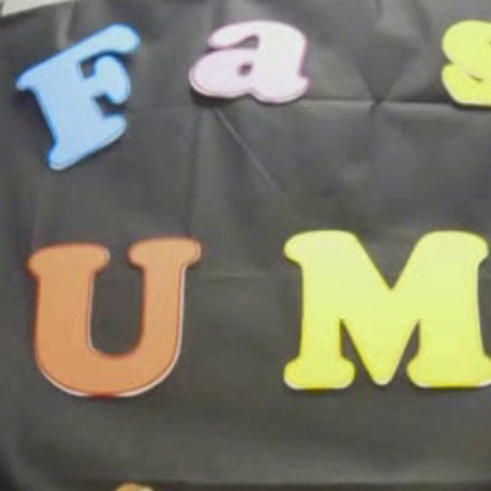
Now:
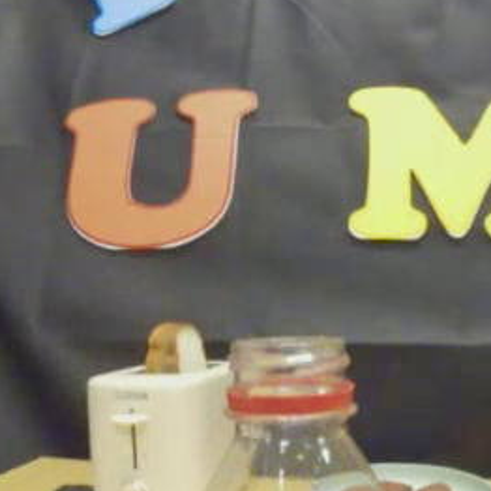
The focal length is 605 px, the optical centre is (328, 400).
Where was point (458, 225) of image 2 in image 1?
[382, 373]
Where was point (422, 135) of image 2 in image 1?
[351, 283]
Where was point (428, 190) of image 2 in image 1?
[355, 339]
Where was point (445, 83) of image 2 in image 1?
[375, 223]
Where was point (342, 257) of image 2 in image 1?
[279, 405]
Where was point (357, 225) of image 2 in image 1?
[291, 376]
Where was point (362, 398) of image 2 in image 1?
out of view
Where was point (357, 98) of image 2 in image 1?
[292, 244]
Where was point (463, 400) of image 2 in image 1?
out of view
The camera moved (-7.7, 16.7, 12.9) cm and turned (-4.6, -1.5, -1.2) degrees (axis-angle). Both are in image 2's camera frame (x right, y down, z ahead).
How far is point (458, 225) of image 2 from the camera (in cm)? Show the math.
Same point in image 1: (382, 373)
Lens distortion: too large to triangulate
Depth by eye ≈ 85.6 cm
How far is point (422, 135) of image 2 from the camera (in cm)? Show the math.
Same point in image 1: (351, 283)
Lens distortion: too large to triangulate
Depth by eye ≈ 85.1 cm
